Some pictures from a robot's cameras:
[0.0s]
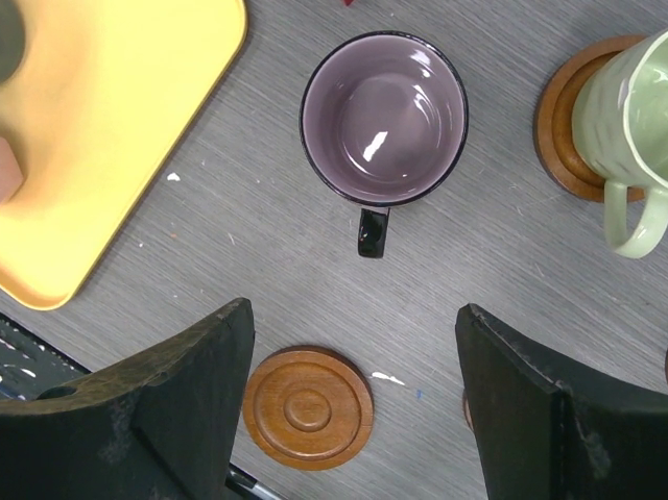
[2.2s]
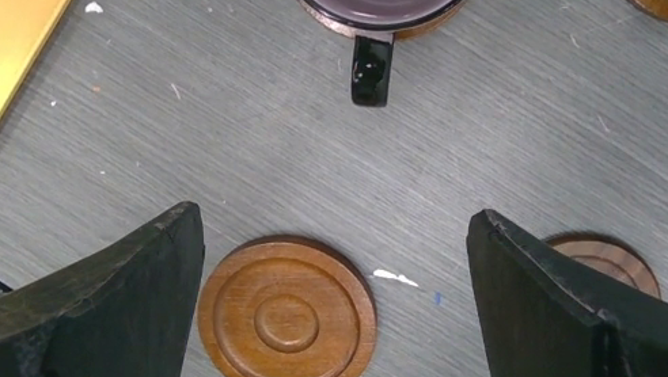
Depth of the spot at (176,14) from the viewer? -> Looks like 12.7 inches.
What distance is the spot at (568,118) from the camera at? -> Roughly 12.3 inches from the viewpoint.
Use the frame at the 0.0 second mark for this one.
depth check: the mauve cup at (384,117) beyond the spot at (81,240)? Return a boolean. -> False
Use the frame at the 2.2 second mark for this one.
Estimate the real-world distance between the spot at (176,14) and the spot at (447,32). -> Just about 5.9 inches.
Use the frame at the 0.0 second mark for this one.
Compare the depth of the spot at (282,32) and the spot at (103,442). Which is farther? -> The spot at (282,32) is deeper.
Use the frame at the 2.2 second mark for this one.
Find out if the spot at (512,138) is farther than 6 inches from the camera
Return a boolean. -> True
